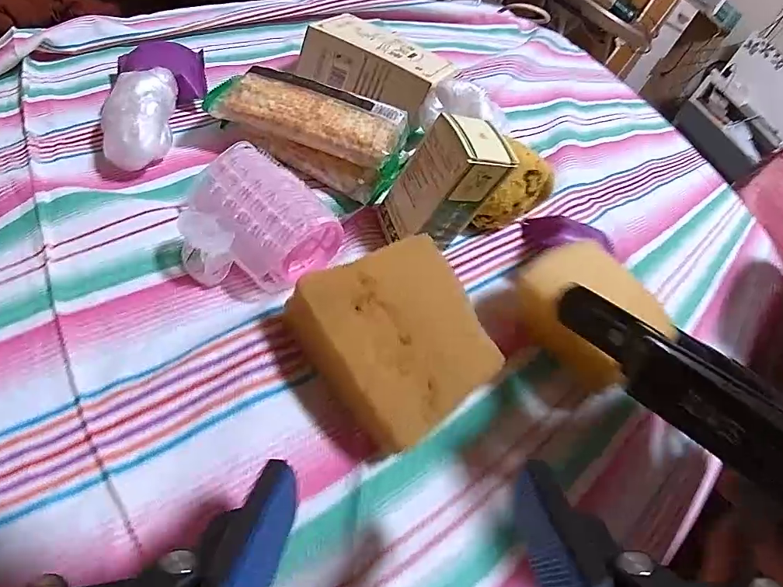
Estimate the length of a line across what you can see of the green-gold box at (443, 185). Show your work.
True size: about 4.0 cm
Edge pixels: (408, 160), (478, 210)
Apparent size = sqrt((478 - 408)^2 + (210 - 160)^2) = 86 px
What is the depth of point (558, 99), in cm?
44.6
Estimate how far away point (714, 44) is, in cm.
194.8
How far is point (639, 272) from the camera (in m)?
0.31
